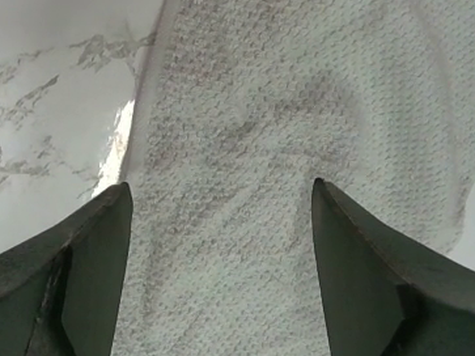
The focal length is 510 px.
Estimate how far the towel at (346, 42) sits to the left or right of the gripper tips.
0.060 meters to the right
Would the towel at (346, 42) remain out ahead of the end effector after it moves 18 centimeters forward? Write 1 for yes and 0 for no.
0
